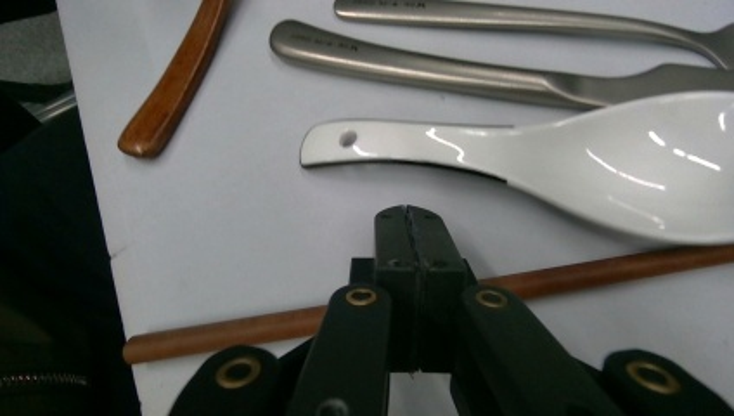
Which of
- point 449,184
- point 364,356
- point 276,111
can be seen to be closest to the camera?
point 364,356

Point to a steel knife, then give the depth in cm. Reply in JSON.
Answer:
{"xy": [449, 66], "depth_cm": 13.0}

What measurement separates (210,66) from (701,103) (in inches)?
6.54

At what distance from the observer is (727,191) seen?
89 mm

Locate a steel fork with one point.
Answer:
(520,16)

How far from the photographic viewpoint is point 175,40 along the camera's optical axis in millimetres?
165

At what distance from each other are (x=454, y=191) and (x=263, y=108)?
7.8 cm

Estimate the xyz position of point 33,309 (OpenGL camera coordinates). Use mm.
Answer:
(-169, -52, -190)

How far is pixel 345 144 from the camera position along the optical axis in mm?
119

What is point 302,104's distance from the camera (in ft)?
0.461

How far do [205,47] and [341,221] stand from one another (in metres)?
0.094

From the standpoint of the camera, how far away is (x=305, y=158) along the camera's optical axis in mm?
126

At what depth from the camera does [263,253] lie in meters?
0.122

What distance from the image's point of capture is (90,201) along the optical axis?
0.225 meters

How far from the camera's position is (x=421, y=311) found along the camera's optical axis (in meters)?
0.074

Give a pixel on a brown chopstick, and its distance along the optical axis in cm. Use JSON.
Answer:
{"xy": [598, 269], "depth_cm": 10.1}

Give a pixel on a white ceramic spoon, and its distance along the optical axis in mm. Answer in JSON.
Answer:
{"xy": [605, 163], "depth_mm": 102}

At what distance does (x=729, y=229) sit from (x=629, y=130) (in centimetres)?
3.3

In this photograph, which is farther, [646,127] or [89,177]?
[89,177]

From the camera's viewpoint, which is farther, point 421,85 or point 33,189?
point 33,189

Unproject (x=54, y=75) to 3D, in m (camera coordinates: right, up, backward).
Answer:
(-0.892, 0.379, -1.068)
